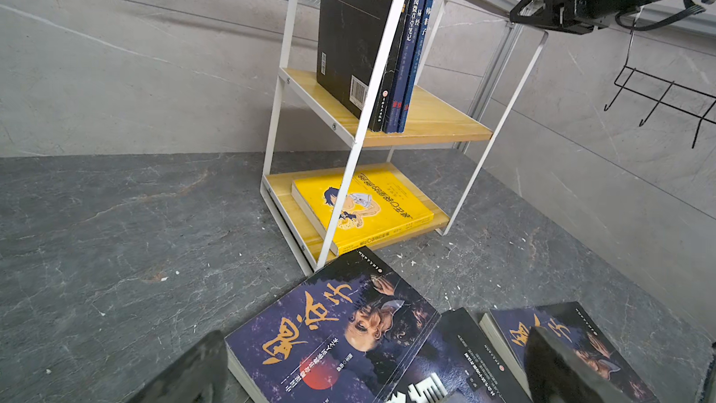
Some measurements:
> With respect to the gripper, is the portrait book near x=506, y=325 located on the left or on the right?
right
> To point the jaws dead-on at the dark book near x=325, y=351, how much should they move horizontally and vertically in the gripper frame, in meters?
0.053 meters to the left, then 0.200 meters down
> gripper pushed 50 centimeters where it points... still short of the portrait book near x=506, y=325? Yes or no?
no
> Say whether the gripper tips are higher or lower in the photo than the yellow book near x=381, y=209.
lower
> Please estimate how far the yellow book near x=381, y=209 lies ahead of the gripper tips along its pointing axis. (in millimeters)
around 365 millimeters
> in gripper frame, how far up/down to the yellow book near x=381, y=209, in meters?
0.178 meters down
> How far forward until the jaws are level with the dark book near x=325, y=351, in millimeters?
around 141 millimeters
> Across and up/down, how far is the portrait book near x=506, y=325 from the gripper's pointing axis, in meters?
0.185 meters to the right, then 0.273 meters down
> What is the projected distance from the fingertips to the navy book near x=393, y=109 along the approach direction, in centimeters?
around 26.2 centimeters
